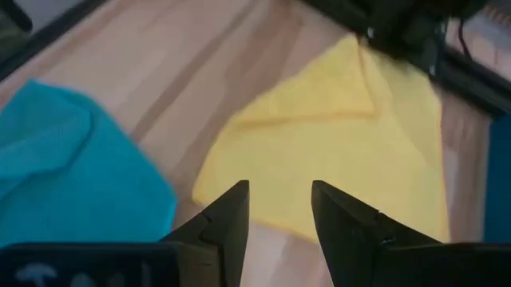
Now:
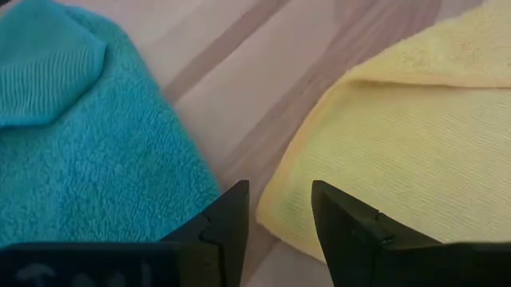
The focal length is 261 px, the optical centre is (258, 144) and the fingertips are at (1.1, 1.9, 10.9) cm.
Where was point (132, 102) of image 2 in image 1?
[115, 146]
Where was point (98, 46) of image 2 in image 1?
[85, 114]
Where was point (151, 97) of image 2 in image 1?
[125, 143]
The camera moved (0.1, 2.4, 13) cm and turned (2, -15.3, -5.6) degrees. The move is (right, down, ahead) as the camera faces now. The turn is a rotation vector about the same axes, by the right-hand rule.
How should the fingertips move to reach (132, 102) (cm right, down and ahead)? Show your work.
In image 1: (115, 146)
Lens distortion: small
Corrected for the turn = (115, 146) rotated by (-2, 15.3, 5.6) degrees = (196, 145)
Disparity in x = 196 - 132 = 64 px
Pixels from centre = 196 - 258 = -62 px
Depth = (focal length * move right - pixels from centre * move ahead) / disparity = (261 * 0.1 - (-62) * 13) / 64 = (26.1 - (-806)) / 64 = 832.1 / 64 = 13.0 cm
Right of the camera = (x - centre x) * depth / focal length = (132 - 258) * 13.0 / 261 = -6.3 cm
Down from the camera = (y - centre y) * depth / focal length = (102 - 144) * 13.0 / 261 = -2.1 cm
From the fingertips = (right, down, depth) - fingertips = (-6.3, -2.1, 13.0) - (1.1, 1.9, 10.9) = (-7.4, -4.0, 2.1) cm
Between the fingers? no
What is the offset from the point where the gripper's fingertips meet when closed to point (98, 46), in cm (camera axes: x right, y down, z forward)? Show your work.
In image 1: (85, 114)
Lens distortion: small
Corrected for the turn = (85, 114) rotated by (-2, 15.3, 5.6) degrees = (175, 115)
Disparity in x = 175 - 98 = 77 px
Pixels from centre = 175 - 258 = -83 px
Depth = (focal length * move right - pixels from centre * move ahead) / disparity = (261 * 0.1 - (-83) * 13) / 77 = (26.1 - (-1079)) / 77 = 1105.1 / 77 = 14.4 cm
Right of the camera = (x - centre x) * depth / focal length = (98 - 258) * 14.4 / 261 = -8.8 cm
Down from the camera = (y - centre y) * depth / focal length = (46 - 144) * 14.4 / 261 = -5.4 cm
From the fingertips = (right, down, depth) - fingertips = (-8.8, -5.4, 14.4) - (1.1, 1.9, 10.9) = (-9.9, -7.3, 3.5) cm
Between the fingers? no
